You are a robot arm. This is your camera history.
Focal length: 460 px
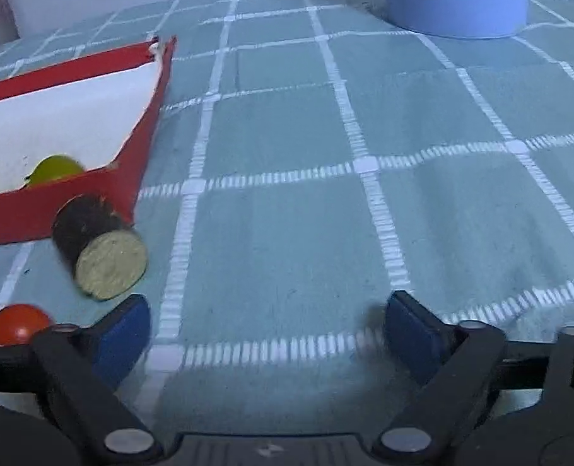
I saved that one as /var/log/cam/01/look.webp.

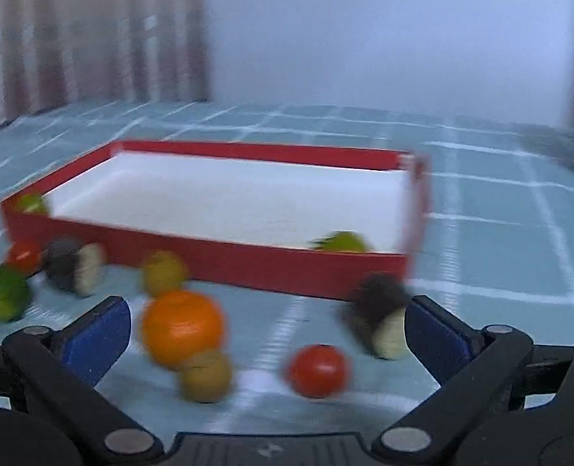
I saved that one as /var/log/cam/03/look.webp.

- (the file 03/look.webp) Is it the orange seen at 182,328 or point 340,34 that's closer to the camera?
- the orange seen at 182,328
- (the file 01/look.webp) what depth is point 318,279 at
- roughly 18.5 cm
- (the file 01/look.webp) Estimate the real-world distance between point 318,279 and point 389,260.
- roughly 3.0 cm
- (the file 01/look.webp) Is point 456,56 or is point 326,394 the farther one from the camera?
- point 456,56
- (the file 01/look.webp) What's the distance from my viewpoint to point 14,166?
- roughly 28.7 cm
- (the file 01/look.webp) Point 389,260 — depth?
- roughly 18.7 cm
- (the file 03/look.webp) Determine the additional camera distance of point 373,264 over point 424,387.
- roughly 4.6 cm
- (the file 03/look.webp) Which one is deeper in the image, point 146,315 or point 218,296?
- point 218,296
